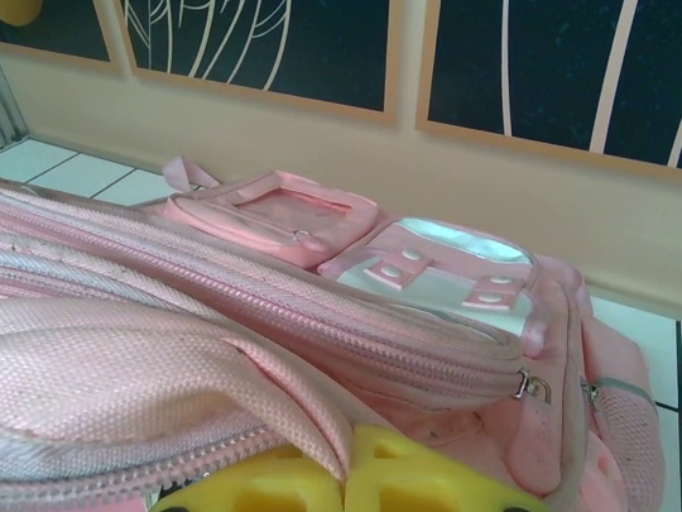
Q: dist the surface at (178, 164) to the surface at (80, 499), in cm? Use a full sentence.
A: Measured in 3D, the distance from the surface at (178, 164) to the surface at (80, 499) is 54.7cm.
Q: Guess how far the surface at (368, 278) is from the lens. Measure in cm. Use a full sentence.
A: The distance from the camera to the surface at (368, 278) comes out to 30.8cm.
Q: How far off is the surface at (585, 54) from whoever took this picture, in cm? Tell me briefly.
A: The surface at (585, 54) is at a depth of 37.5cm.
Q: How much farther from the viewer is the surface at (178, 164) than the surface at (323, 87), in cm? Use a full sentence.
A: The surface at (178, 164) sits deeper in the scene than the surface at (323, 87), by 8.7cm.
Q: distance camera the surface at (80, 499)
Measure in cm. Use a full sentence.
A: In camera coordinates, the surface at (80, 499) has a depth of 6.7cm.
